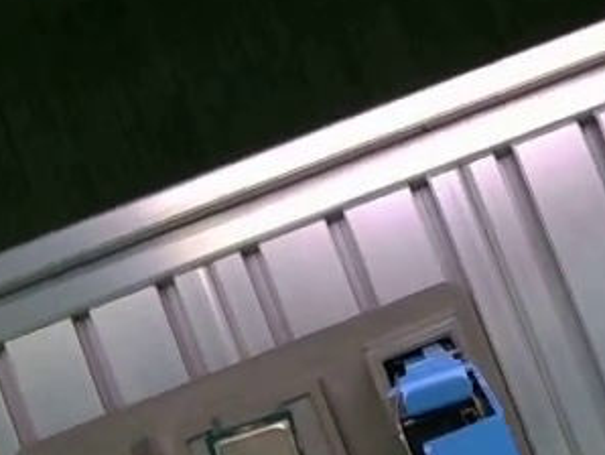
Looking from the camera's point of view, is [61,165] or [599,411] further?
[61,165]

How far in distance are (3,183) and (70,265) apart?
0.892 metres

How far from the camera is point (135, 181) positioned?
1171mm

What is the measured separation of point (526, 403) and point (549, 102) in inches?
5.20

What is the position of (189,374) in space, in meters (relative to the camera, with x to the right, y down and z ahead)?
(-0.048, 0.064, 0.355)

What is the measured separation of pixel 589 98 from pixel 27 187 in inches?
38.98

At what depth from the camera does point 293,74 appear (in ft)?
3.794

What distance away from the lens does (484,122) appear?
1.146ft

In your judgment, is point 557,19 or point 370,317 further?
point 557,19

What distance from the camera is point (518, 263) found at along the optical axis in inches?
13.44

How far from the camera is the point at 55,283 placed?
37.1 cm

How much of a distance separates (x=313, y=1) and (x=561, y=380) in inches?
36.27

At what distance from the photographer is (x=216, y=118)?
1.164m

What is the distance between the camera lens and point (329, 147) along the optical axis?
0.355m

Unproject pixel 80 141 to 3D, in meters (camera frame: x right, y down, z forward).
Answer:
(-0.310, -0.122, 1.187)

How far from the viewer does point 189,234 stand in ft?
1.193
